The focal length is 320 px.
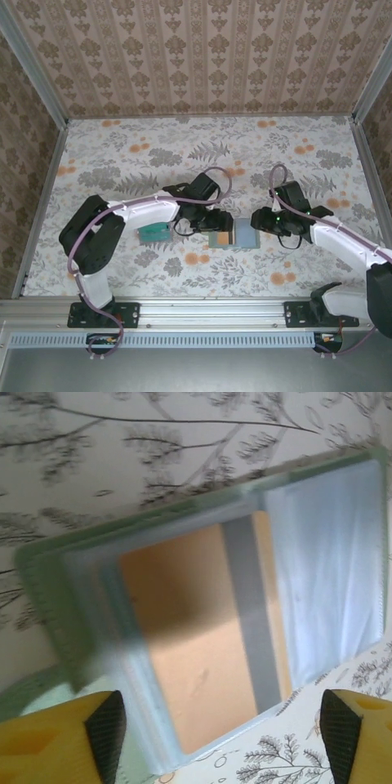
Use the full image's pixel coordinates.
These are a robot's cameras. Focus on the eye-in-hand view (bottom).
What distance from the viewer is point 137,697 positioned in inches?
4.74

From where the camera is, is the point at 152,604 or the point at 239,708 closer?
the point at 152,604

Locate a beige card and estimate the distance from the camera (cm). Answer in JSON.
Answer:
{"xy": [199, 638], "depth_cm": 12.0}

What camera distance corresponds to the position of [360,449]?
142mm

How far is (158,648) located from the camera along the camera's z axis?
0.12m

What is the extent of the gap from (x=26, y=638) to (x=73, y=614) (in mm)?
15

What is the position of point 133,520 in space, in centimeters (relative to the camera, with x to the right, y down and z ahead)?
(-2.0, -2.2, 10.5)

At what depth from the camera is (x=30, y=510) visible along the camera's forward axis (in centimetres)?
9.2

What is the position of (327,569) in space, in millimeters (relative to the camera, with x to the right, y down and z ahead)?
(64, -9, 151)

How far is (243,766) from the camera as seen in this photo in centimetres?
16.1

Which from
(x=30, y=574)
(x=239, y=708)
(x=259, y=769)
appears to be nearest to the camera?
(x=30, y=574)

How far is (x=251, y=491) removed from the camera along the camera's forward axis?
0.398ft

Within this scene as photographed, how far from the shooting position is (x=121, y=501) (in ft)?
0.34

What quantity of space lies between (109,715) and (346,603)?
0.431 feet

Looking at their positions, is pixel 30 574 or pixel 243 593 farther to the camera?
pixel 243 593

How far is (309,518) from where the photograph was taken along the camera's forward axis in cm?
13.7
